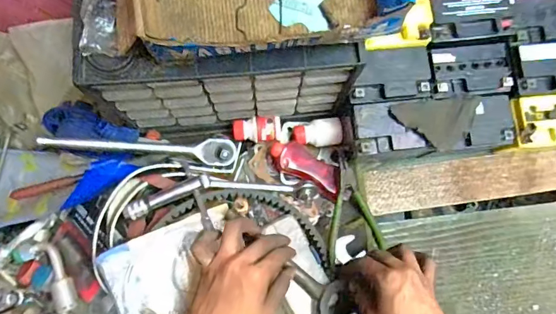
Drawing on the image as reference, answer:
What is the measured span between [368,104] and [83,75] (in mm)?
332

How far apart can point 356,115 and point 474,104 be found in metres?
0.163

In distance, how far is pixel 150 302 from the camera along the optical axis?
48.2 cm

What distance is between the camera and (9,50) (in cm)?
53.2

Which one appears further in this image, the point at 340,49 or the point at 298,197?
the point at 298,197

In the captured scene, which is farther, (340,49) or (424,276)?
(424,276)

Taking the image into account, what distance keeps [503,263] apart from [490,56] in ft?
0.980

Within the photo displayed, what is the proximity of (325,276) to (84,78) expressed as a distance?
14.61 inches

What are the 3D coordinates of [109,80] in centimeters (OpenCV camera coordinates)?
(-17.2, -7.8, 41.4)

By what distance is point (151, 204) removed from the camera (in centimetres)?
50.0

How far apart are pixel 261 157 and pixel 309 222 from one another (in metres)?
0.117

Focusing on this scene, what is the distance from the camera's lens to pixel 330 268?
541mm

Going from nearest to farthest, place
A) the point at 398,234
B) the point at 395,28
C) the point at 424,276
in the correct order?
1. the point at 395,28
2. the point at 424,276
3. the point at 398,234

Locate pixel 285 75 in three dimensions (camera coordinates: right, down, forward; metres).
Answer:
(0.008, -0.091, 0.448)

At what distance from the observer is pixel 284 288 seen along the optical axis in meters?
0.466

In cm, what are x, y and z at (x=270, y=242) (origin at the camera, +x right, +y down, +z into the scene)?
(-0.8, 9.6, 46.1)

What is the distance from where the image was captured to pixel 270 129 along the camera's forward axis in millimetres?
571

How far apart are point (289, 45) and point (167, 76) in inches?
5.20

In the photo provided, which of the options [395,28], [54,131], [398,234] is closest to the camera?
[395,28]

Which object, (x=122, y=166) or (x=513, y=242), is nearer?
(x=122, y=166)

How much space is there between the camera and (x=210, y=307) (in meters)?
0.425

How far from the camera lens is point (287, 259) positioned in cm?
47.7

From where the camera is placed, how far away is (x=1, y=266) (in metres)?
0.539
